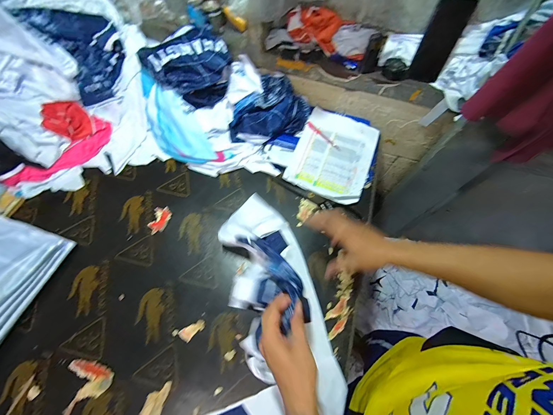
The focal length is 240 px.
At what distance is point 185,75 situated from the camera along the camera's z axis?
62.6cm

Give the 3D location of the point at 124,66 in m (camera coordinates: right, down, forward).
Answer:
(-0.428, -0.397, 0.669)

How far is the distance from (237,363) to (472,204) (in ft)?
3.072

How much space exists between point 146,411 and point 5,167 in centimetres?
67.0

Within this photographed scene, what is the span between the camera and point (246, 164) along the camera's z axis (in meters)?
0.691

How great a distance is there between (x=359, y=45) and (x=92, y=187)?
2.673 ft

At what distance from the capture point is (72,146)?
0.661m

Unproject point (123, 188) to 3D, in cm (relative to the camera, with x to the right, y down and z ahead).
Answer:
(-42.1, -5.2, 65.3)

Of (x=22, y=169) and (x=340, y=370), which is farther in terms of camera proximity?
(x=22, y=169)

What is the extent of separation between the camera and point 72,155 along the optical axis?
0.662 metres

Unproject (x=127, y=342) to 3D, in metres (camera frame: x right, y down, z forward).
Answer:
(-0.321, 0.291, 0.514)

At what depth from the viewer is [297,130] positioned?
2.378 ft

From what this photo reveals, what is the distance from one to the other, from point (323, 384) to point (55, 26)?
108.9 cm

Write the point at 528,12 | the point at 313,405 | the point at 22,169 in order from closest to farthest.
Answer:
1. the point at 313,405
2. the point at 528,12
3. the point at 22,169

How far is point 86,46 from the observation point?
2.142 ft

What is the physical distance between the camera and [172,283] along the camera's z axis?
0.549 m

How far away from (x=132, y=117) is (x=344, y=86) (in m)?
0.628

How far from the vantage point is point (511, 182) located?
0.722 metres

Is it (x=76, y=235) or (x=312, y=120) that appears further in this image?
(x=312, y=120)

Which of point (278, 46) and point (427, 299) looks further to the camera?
point (427, 299)

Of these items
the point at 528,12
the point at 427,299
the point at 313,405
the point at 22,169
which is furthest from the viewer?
the point at 427,299

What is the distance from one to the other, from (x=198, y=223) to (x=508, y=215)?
1.038 meters

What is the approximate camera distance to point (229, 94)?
68.5 centimetres
